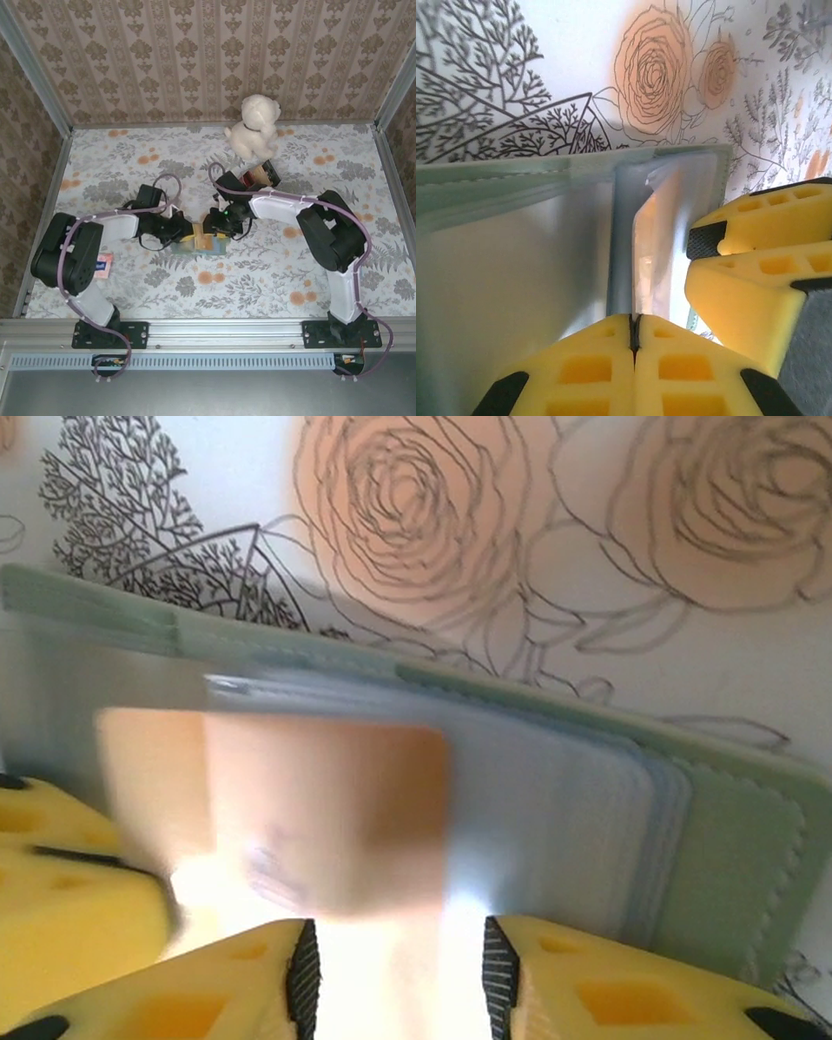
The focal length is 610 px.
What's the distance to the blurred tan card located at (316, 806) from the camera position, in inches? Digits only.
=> 3.7
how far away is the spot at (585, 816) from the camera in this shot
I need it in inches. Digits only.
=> 3.1
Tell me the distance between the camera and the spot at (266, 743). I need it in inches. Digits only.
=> 3.8
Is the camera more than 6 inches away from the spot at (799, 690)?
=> No.
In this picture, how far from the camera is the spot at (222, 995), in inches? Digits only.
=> 2.7
